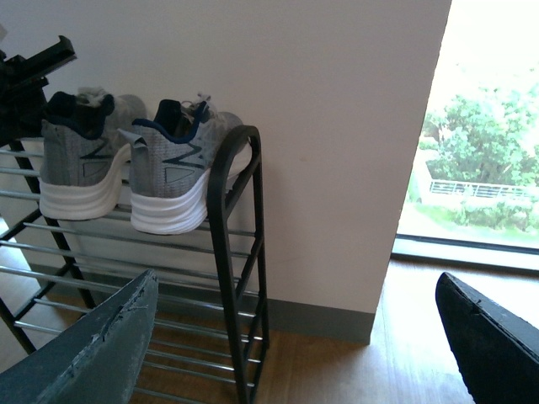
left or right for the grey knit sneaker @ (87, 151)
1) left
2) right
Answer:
1) left
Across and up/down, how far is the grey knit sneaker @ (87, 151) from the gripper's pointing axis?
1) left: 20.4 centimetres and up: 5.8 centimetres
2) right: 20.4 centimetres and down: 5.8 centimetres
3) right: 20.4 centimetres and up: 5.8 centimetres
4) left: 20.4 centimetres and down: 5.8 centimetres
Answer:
4) left: 20.4 centimetres and down: 5.8 centimetres
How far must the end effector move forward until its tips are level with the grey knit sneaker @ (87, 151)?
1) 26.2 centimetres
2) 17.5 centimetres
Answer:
1) 26.2 centimetres
